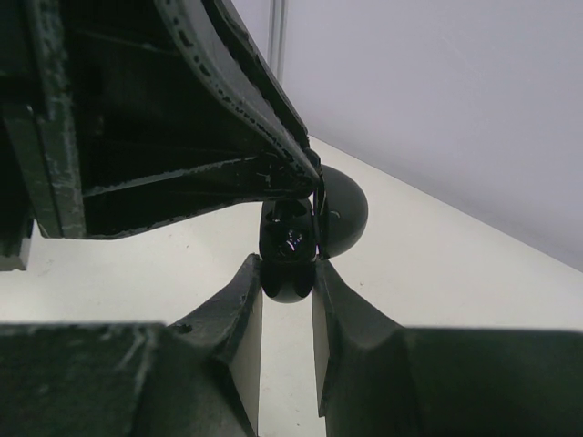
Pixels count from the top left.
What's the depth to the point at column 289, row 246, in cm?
12.4 centimeters
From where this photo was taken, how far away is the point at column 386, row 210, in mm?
600 millimeters
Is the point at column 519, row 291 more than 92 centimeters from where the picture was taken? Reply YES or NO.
NO
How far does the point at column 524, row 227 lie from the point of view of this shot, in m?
0.575 meters
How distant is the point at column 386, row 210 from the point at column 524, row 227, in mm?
223 millimeters
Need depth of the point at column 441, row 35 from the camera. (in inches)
22.5 inches
